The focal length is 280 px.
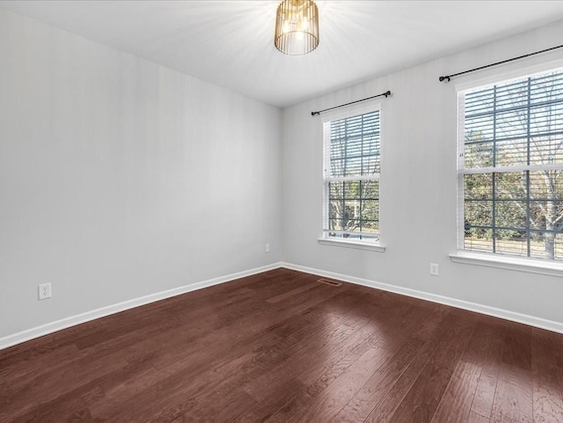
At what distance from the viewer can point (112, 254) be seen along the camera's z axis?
9.00ft

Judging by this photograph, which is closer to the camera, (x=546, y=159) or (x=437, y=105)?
(x=546, y=159)

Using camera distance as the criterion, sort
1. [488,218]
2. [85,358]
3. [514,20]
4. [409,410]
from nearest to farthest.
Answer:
[409,410] → [85,358] → [514,20] → [488,218]

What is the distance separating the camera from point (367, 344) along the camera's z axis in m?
2.19

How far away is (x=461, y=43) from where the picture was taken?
2730 mm

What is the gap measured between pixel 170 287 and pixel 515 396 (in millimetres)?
3047

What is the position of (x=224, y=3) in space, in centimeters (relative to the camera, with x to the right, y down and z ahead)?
(-43, -156, 212)

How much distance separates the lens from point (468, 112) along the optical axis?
9.53 ft

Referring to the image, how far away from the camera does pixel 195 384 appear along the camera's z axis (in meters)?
1.69

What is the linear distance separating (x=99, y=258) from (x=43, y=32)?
77.5 inches

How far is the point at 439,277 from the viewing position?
3.06m

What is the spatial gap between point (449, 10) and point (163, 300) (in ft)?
12.3

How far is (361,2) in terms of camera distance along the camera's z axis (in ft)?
7.00

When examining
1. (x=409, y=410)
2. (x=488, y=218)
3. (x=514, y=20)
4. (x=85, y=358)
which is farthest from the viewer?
(x=488, y=218)

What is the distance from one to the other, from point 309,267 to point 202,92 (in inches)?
112

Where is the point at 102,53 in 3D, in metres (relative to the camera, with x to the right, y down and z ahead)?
(-1.70, -1.49, 2.65)

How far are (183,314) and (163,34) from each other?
2599 millimetres

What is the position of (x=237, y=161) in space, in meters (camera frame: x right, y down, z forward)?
(-0.61, -0.69, 3.97)

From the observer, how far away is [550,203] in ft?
8.27

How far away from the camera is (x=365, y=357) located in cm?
201

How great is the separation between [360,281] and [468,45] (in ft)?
9.13

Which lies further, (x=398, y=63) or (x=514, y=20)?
(x=398, y=63)
